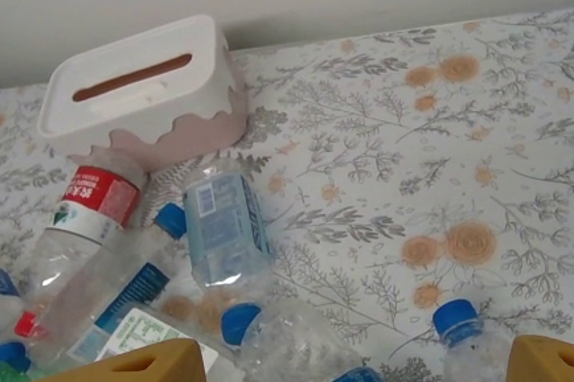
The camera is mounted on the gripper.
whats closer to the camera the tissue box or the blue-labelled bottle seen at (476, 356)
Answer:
The nearer one is the blue-labelled bottle.
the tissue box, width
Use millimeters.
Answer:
I'd say 198mm.
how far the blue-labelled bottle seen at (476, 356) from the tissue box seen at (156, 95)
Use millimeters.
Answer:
It comes to 363mm.
